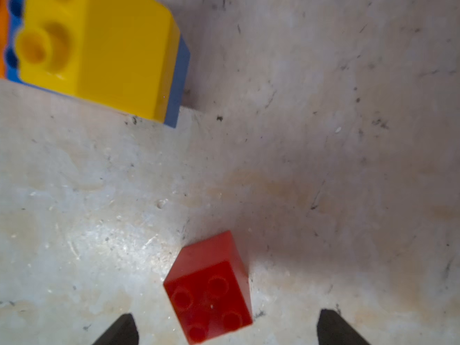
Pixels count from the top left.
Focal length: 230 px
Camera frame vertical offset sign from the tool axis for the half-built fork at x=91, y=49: up
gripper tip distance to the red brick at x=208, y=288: 0.018 meters
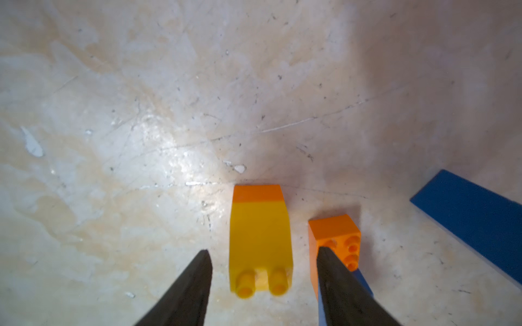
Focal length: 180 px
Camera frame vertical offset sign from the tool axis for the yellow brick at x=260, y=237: up
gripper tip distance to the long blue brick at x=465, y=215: 0.126 meters
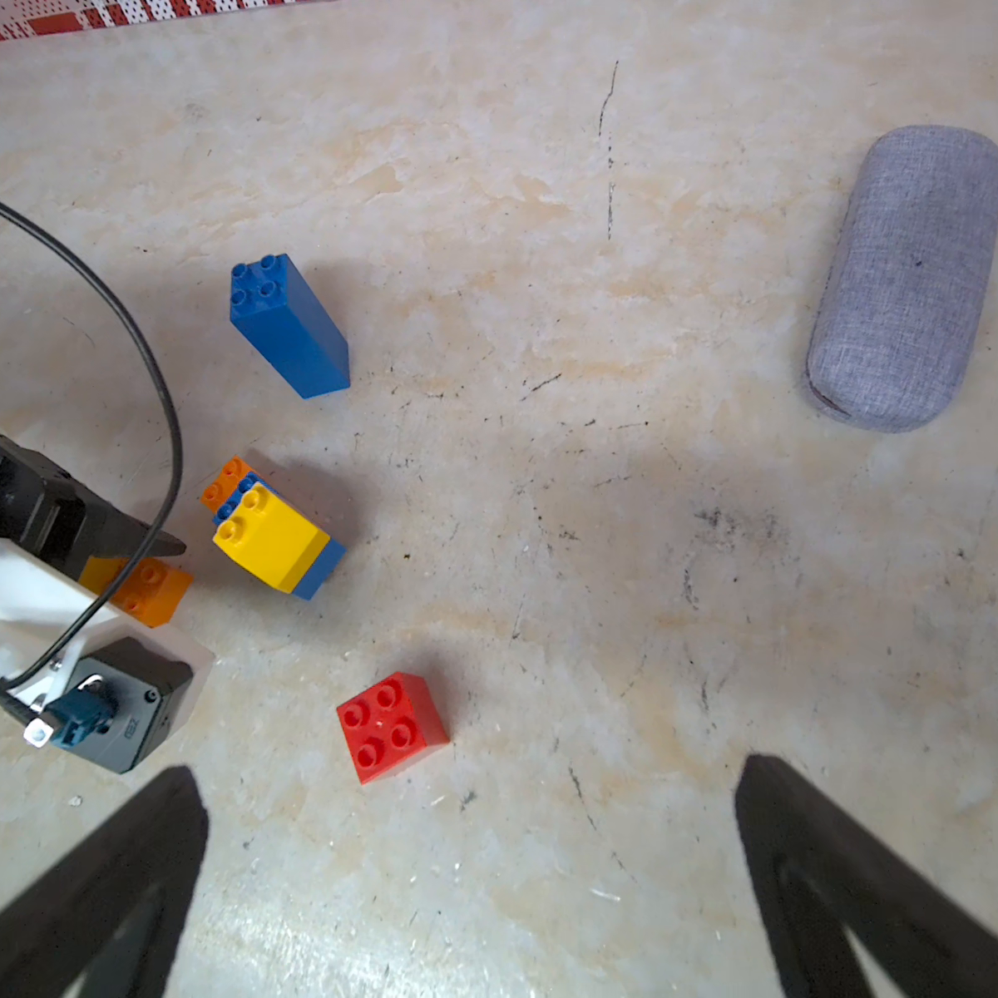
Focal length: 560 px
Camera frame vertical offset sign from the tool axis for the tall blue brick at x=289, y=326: up
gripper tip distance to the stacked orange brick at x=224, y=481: 0.271 meters
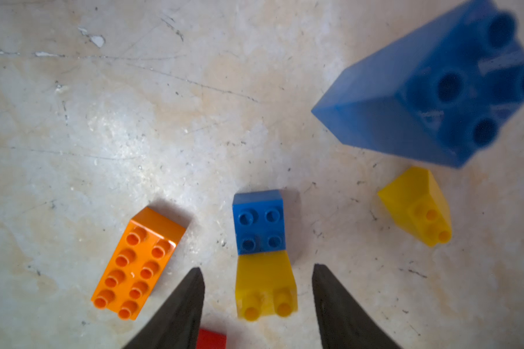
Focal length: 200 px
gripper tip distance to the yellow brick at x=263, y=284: 0.009 meters
